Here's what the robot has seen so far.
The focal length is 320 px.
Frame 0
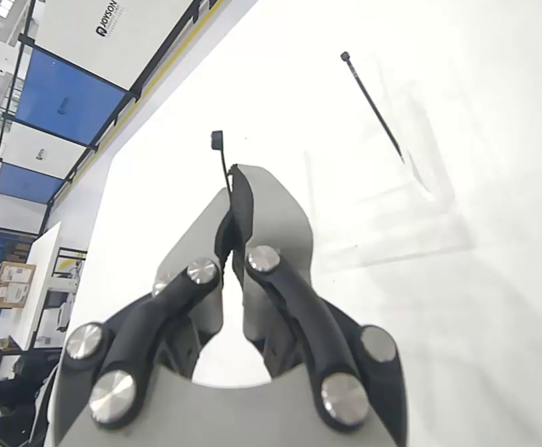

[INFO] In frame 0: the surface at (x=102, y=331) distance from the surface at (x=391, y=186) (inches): 7.2
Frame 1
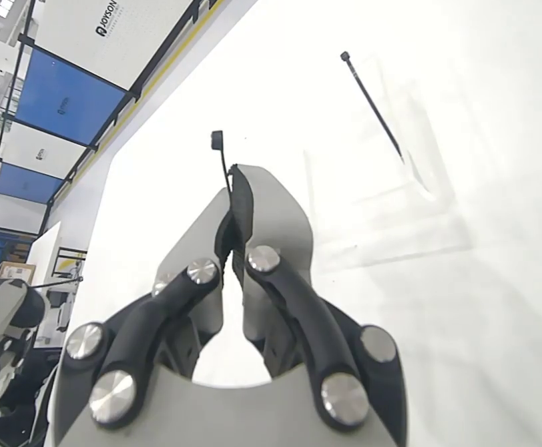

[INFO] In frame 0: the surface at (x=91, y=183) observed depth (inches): 141.7
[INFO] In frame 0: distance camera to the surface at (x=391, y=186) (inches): 7.9
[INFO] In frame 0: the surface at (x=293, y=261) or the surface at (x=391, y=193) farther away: surface at (x=391, y=193)
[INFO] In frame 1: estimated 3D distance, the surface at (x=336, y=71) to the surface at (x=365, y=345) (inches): 9.6
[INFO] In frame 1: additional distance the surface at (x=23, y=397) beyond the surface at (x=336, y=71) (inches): 71.8
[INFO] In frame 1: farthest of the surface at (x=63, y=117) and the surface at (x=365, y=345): surface at (x=63, y=117)
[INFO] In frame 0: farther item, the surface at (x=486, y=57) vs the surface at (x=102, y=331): surface at (x=486, y=57)
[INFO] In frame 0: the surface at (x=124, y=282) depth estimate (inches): 18.6
